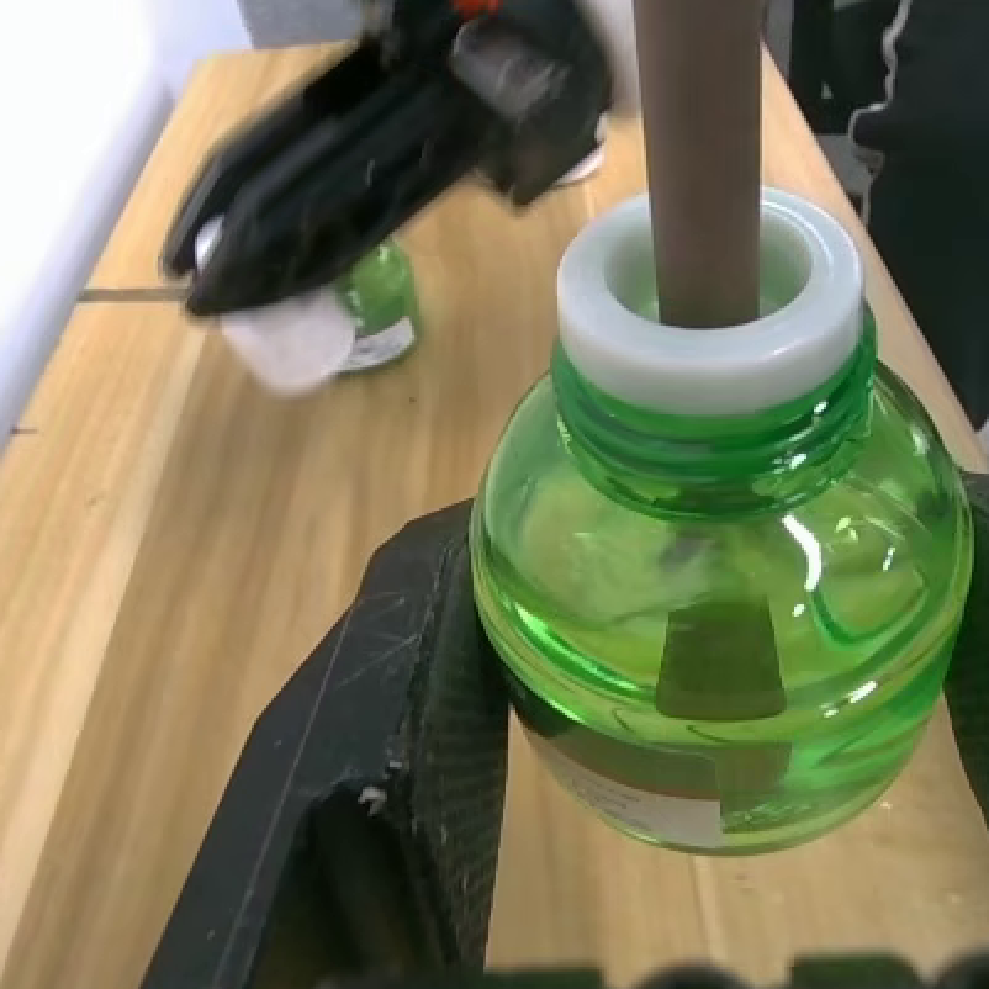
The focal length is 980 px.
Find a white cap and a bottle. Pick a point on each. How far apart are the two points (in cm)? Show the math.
White cap: at (770, 361), depth ≈ 6.2 cm
Bottle: at (721, 516), depth ≈ 6.9 cm
Gap in the image plane ≈ 1.1 cm
Depth gap = 6.9 - 6.2 = 0.7 cm
Distance = √(gap in the image plane² + depth gap²) = √(1.1² + 0.7²) = 1.3 cm
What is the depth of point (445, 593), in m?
0.07
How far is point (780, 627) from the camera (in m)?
0.07
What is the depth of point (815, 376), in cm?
6.4
